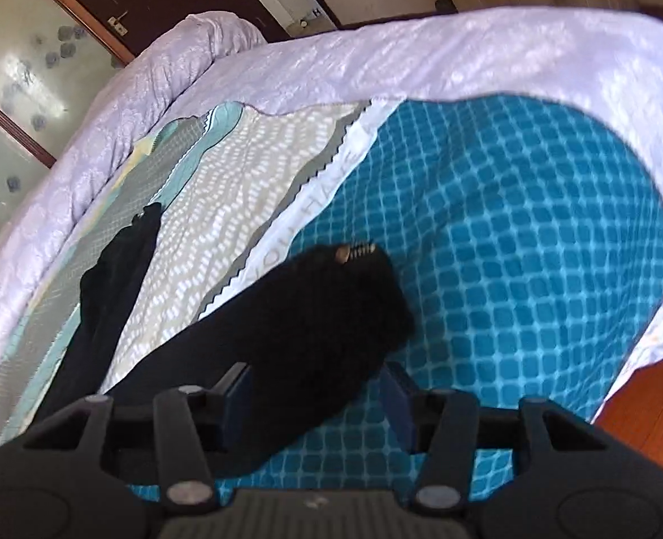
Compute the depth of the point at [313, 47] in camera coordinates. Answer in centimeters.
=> 57.2cm
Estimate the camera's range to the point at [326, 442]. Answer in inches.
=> 7.4in
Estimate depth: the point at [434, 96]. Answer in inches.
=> 11.4in
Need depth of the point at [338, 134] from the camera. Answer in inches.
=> 13.7in
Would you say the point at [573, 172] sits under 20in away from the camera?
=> yes
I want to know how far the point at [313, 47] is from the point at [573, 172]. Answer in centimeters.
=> 49.7cm
